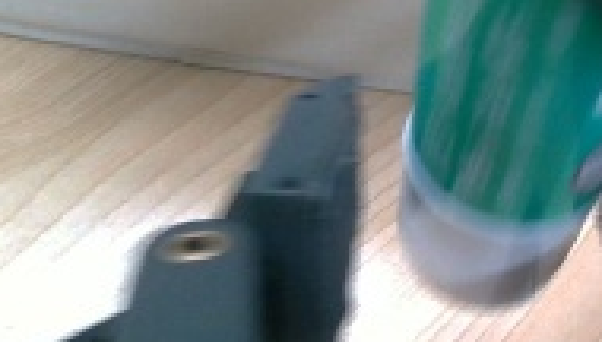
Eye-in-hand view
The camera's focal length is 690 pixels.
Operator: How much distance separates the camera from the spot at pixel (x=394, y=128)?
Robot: 220mm, roughly.
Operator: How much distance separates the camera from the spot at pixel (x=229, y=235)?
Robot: 76mm, roughly.
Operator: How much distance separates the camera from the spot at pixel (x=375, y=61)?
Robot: 210mm, roughly.
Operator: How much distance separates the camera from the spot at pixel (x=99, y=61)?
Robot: 222mm, roughly.
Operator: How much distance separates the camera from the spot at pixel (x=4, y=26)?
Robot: 219mm, roughly.
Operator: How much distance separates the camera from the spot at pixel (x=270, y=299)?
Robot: 83mm, roughly.
